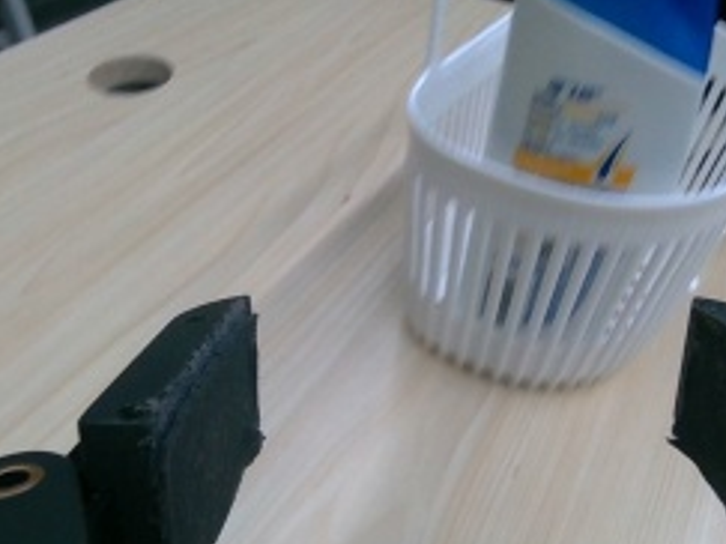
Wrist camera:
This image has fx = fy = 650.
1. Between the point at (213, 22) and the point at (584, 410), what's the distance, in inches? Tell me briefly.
roughly 14.5 inches
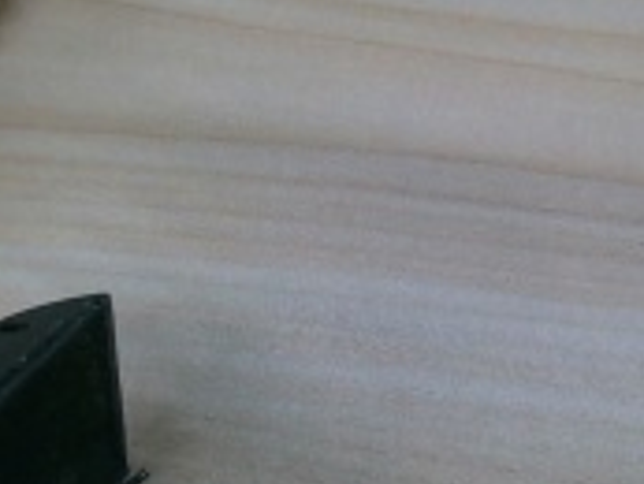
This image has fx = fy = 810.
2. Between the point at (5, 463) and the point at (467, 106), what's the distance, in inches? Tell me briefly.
roughly 4.6 inches
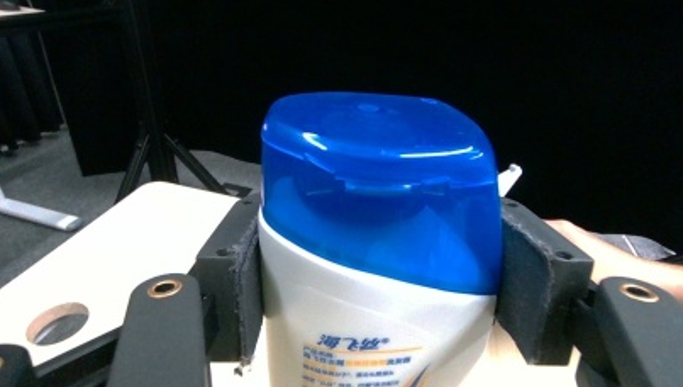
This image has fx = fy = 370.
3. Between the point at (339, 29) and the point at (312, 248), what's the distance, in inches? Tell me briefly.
roughly 42.5 inches
